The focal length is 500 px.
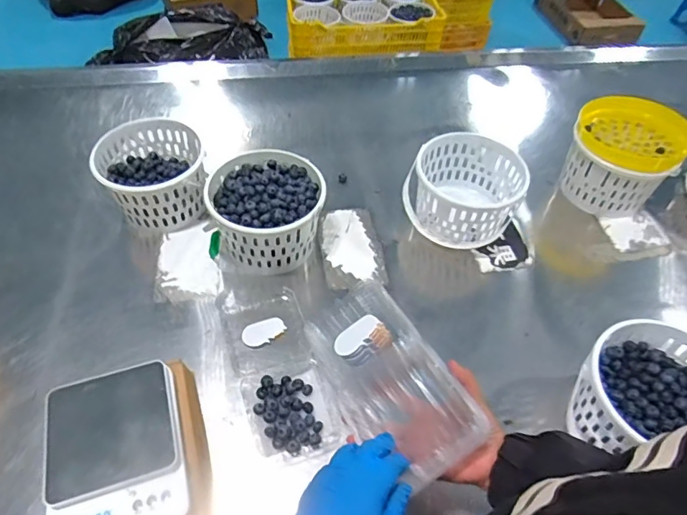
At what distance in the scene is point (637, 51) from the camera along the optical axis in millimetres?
1321

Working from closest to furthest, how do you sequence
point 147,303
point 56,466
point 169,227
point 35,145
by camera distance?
1. point 56,466
2. point 147,303
3. point 169,227
4. point 35,145

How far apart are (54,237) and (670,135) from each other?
3.580ft

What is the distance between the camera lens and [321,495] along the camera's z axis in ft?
1.331

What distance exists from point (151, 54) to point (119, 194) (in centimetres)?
136.1

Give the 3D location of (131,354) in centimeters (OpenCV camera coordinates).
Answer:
(-29.9, 13.7, 70.6)

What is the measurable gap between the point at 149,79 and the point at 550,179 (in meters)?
0.941

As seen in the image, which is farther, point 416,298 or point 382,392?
point 416,298

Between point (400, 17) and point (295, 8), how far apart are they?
1.523ft

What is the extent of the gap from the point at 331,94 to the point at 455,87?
295 mm

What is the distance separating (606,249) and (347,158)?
0.493 m

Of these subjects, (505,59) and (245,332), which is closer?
(245,332)

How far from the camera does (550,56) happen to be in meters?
1.296

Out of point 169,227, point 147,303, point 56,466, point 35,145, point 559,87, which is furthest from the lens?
point 559,87

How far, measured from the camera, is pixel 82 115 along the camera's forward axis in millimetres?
1067

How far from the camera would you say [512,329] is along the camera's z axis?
748mm

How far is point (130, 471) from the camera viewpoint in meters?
0.534

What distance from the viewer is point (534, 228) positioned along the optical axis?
90.3 cm

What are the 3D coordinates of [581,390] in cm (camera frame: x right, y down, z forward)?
(29.3, 16.4, 61.5)

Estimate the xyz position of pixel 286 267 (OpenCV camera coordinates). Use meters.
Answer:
(-0.091, 0.017, 0.801)

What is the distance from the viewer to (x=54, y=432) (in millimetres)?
548

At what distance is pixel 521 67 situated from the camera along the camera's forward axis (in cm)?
129.8

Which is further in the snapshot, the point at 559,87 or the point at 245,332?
the point at 559,87
